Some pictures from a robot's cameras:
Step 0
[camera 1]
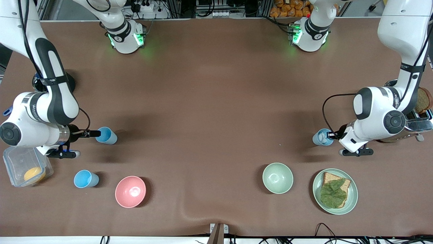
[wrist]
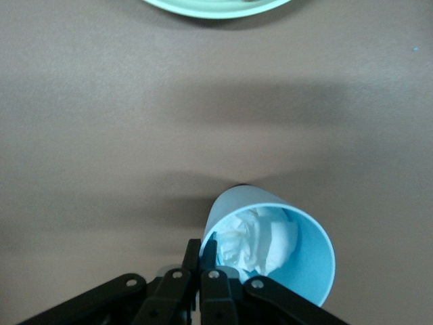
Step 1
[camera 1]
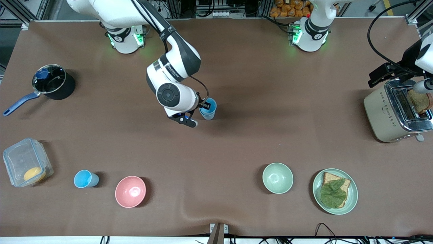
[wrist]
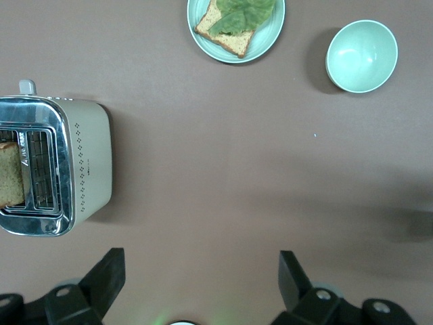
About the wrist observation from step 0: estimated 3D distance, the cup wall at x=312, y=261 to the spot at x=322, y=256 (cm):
1.1
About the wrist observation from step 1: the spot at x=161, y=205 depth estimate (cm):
63.7
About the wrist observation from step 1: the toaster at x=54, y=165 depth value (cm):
45.0
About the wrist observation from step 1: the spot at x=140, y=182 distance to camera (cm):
62.8
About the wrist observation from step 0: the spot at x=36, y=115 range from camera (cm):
19.2
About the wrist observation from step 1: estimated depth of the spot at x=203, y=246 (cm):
65.2
